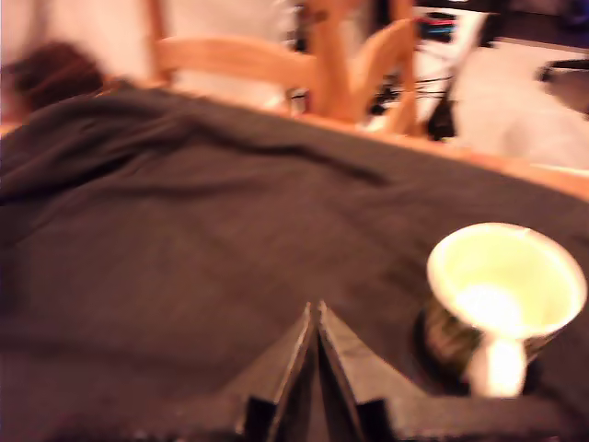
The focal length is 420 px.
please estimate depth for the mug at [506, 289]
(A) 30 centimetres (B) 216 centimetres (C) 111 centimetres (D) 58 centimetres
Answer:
A
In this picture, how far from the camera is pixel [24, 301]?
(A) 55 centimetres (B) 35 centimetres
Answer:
B
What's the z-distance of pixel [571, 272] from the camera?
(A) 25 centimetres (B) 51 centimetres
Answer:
A
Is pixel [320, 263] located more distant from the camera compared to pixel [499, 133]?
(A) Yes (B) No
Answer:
B
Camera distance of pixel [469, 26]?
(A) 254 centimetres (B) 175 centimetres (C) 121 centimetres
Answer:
C
